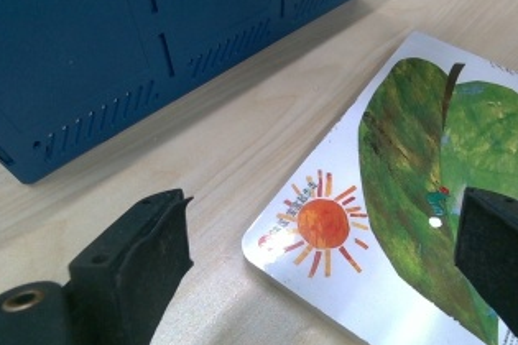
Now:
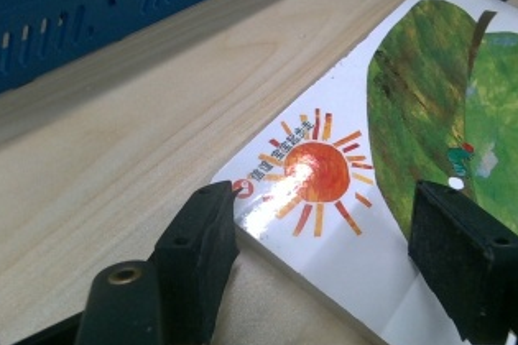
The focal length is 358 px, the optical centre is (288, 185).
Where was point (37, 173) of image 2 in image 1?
[122, 203]
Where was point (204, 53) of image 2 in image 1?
[239, 107]
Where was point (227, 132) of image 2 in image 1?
[257, 170]
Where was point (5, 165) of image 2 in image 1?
[101, 197]
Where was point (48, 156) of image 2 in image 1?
[130, 191]
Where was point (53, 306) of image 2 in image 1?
hidden
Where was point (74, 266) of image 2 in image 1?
hidden
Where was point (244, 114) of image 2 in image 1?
[270, 155]
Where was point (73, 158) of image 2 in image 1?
[146, 192]
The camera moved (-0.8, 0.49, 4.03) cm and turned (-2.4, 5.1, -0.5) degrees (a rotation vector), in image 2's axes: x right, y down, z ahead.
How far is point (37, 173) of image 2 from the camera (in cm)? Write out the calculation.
Match in image 1: (122, 203)
Lens distortion: small
With the camera's turn undone = (122, 203) rotated by (2.4, -5.1, 0.5) degrees = (82, 187)
Parallax in x = 82 - 37 = 45 px
Pixels from centre = 82 - 288 = -206 px
Depth = (focal length * move right - pixels from centre * move ahead) / parallax = (358 * (-0.8) - (-206) * 4.03) / 45 = (-286.4 - (-830.18)) / 45 = 543.78 / 45 = 12.1 cm
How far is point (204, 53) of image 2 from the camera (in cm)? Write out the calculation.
Match in image 1: (239, 107)
Lens distortion: small
With the camera's turn undone = (239, 107) rotated by (2.4, -5.1, 0.5) degrees = (206, 89)
Parallax in y = 89 - 53 = 36 px
Pixels from centre = 89 - 185 = -96 px
Depth = (focal length * move down - pixels from centre * move ahead) / parallax = (358 * 0.49 - (-96) * 4.03) / 36 = (175.42 - (-386.88)) / 36 = 562.3 / 36 = 15.6 cm
